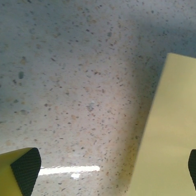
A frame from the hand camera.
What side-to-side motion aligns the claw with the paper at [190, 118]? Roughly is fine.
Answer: right 7 cm
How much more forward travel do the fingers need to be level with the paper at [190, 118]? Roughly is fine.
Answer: around 5 cm
